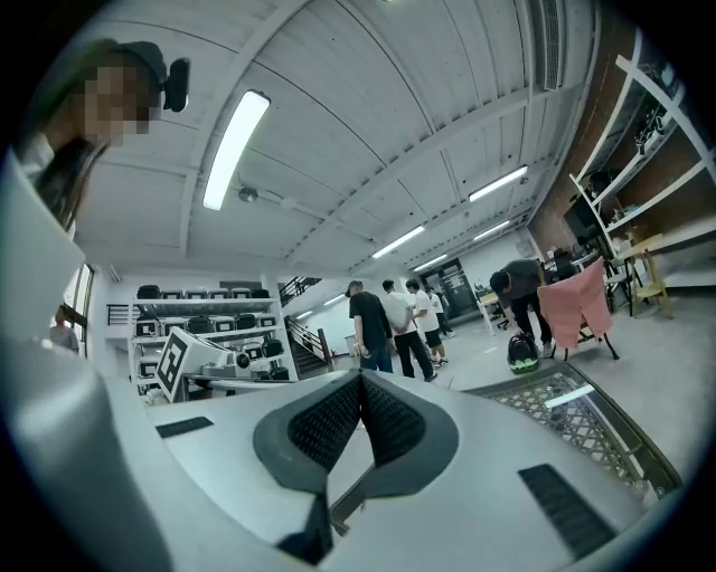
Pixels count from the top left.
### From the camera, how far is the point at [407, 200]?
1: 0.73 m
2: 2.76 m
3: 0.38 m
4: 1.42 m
2

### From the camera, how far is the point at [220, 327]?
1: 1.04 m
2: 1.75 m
2

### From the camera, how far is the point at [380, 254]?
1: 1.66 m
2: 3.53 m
2

